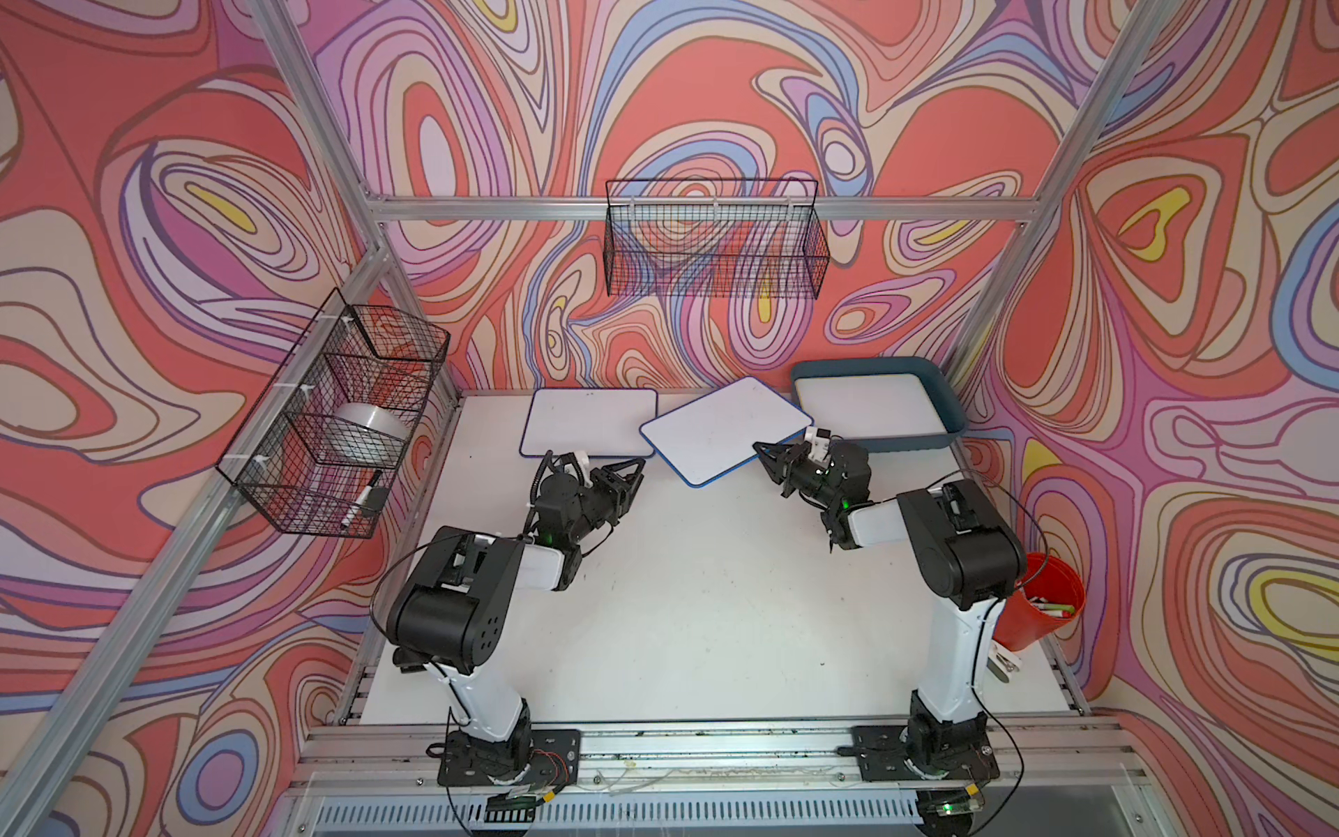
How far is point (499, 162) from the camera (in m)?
0.873
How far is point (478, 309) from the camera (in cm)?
108.8
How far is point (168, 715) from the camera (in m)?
0.558
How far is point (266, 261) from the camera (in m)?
0.701
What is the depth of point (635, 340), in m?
1.153
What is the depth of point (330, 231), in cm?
84.0
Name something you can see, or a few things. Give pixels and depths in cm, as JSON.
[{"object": "aluminium front rail", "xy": [335, 762], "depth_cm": 75.9}, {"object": "silver tape roll", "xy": [374, 434], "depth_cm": 70.8}]
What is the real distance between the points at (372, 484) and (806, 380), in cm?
90.2
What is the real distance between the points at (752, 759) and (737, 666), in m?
0.133
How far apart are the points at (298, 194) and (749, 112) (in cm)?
70.3
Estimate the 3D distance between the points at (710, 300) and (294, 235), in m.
0.720
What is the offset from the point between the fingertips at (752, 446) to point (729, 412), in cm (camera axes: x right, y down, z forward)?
-3.3, -6.9, 9.5
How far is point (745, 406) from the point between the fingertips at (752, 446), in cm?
12.8
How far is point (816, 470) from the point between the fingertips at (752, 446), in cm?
13.6
